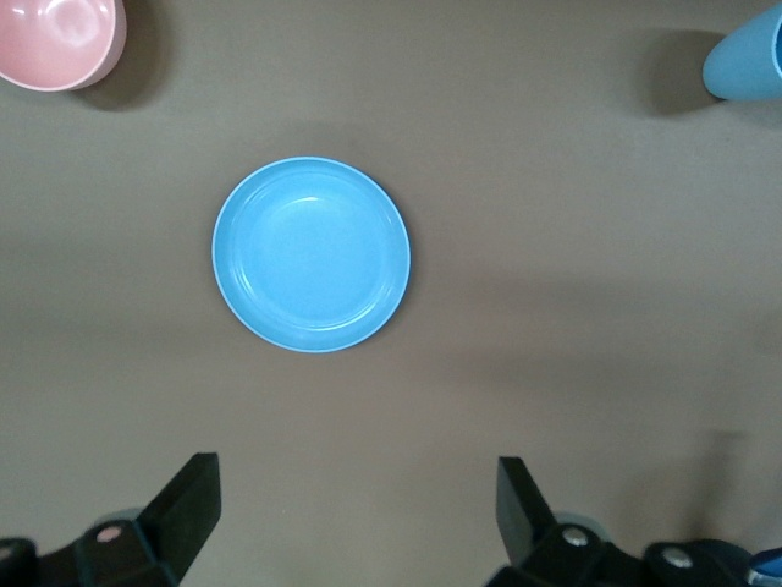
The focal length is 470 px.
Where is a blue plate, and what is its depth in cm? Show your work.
Position in the image: (310, 245)
Edges: (213, 254), (409, 254)
Span in pixels = 409 - 213 = 196 px
Real span ≈ 20.0 cm
Depth = focal length · real span / span in pixels = 470 · 20.0 / 196 = 48.0 cm
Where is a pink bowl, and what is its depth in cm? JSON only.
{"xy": [58, 43], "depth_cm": 43.9}
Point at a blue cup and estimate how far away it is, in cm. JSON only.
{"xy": [742, 70], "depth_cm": 40.0}
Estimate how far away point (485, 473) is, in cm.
55.6
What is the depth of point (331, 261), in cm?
49.2
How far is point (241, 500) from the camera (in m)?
0.568
